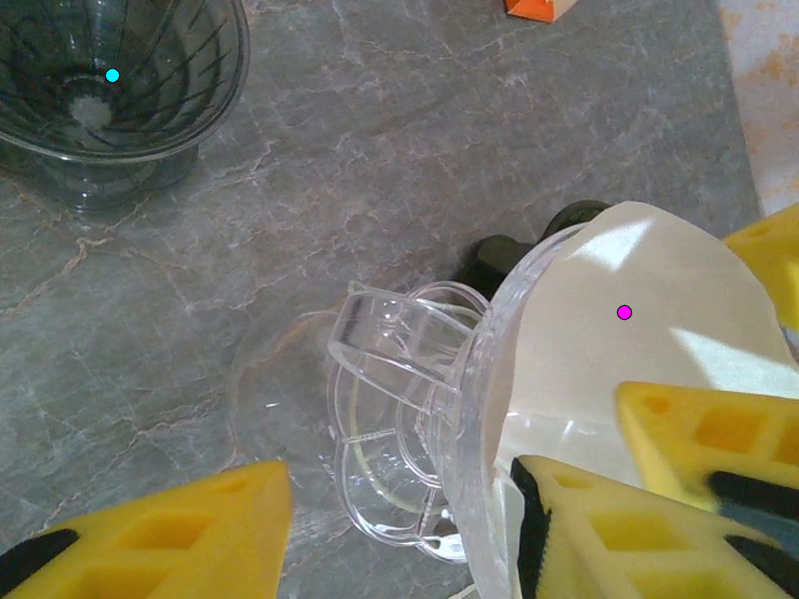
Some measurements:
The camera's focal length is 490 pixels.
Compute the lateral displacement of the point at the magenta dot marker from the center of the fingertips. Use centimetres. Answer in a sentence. My estimate is 6.2 cm to the right.
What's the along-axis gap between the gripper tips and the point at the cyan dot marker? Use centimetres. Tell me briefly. Approx. 17.3 cm.
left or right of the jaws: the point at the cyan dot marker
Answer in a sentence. The answer is left.
